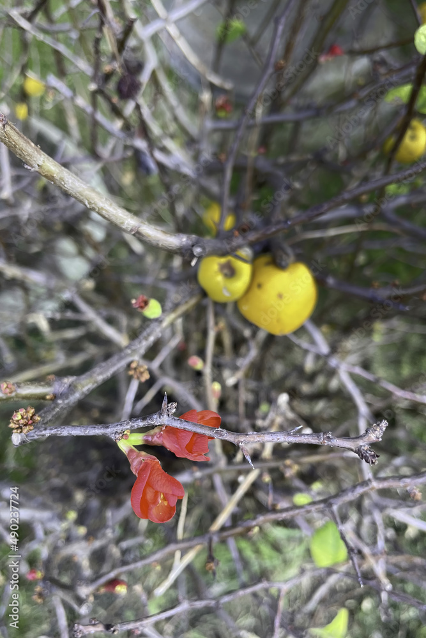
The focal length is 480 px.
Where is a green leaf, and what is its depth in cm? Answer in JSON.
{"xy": [327, 546], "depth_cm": 25.4}
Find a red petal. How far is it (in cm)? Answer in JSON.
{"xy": [139, 489], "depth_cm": 17.8}
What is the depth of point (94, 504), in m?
0.382
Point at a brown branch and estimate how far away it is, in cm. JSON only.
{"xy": [216, 433], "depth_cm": 16.8}
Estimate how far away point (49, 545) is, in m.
0.342
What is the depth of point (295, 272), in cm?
29.0
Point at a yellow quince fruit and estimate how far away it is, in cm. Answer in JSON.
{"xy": [278, 296], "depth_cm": 28.2}
